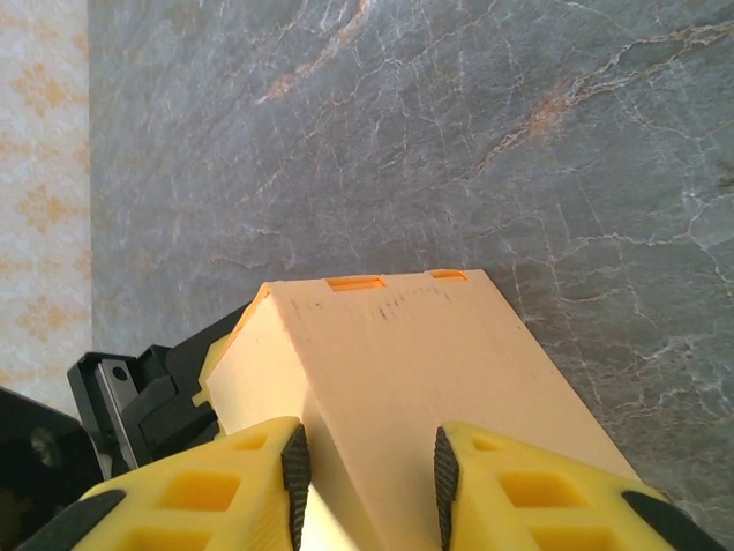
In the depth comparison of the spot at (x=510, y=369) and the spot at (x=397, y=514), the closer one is the spot at (x=397, y=514).
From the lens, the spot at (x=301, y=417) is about 8.9 centimeters away.
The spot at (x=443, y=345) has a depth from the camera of 12.2 centimeters.
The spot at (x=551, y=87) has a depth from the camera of 15.3 centimeters.
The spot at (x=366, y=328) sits 10.7 centimeters from the camera.
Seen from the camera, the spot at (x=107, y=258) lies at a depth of 49.5 centimeters.
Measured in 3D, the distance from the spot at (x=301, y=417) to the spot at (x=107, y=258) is 49.0 centimeters.
